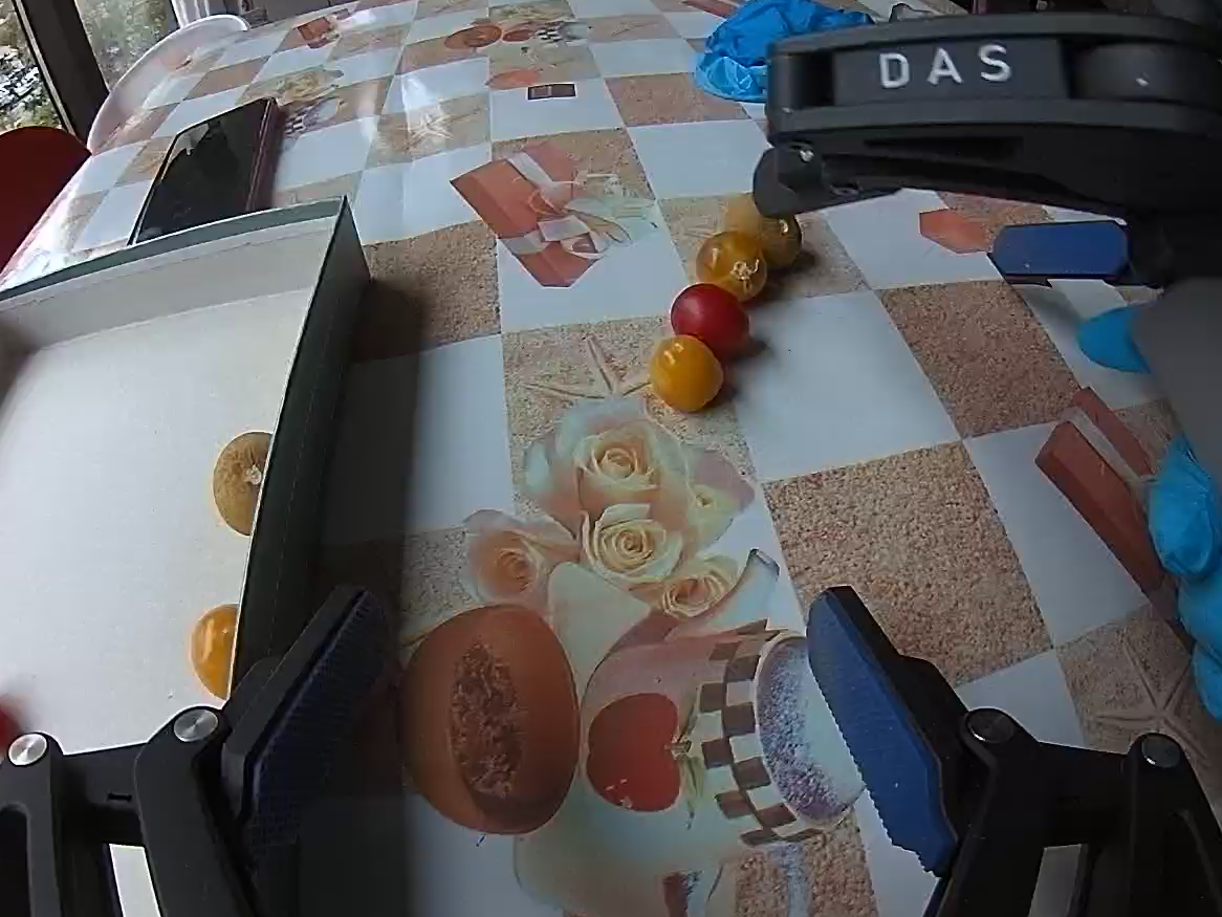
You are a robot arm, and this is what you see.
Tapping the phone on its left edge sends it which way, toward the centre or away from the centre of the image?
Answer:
toward the centre
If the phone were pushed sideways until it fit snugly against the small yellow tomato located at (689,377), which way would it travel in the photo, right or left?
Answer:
right
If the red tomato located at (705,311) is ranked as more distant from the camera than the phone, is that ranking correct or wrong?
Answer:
wrong
